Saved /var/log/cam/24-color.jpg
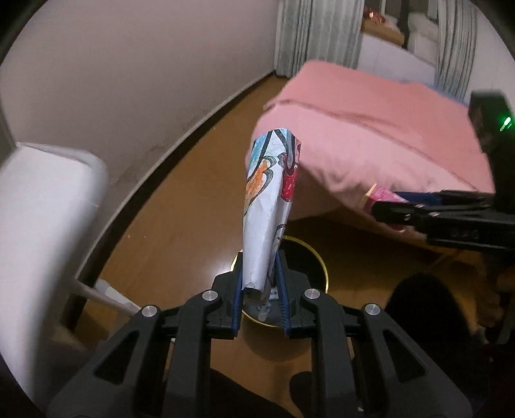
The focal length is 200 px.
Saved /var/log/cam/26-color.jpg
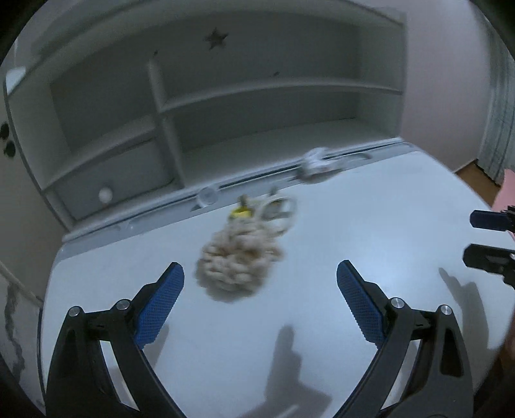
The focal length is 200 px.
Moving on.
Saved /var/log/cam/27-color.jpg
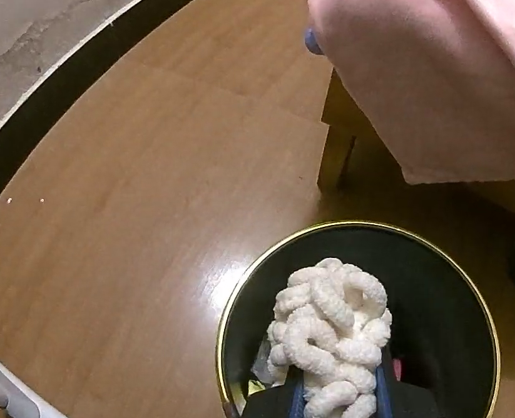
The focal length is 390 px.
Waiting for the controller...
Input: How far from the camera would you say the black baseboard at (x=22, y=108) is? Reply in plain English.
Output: Roughly 0.607 m from the viewpoint.
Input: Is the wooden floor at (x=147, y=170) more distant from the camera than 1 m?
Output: No.
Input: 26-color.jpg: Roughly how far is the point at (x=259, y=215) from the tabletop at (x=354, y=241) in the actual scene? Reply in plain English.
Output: It comes to 0.110 m.
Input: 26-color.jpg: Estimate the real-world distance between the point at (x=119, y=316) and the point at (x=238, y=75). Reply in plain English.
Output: ~0.411 m
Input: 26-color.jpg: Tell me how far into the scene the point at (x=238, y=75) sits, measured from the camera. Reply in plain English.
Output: About 0.328 m from the camera.
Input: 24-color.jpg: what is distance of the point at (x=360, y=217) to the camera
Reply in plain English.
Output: 0.558 m from the camera.
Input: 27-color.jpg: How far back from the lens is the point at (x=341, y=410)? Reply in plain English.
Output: Close to 0.097 m.
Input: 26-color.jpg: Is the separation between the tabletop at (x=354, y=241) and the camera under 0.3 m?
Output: Yes.
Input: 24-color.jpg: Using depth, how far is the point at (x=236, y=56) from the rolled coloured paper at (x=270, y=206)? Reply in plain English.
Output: Looks like 1.597 m.
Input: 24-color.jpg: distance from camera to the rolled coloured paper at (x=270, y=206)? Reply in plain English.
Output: It's 0.118 m away.
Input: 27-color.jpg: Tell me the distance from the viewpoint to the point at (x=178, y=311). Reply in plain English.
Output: 0.512 m.
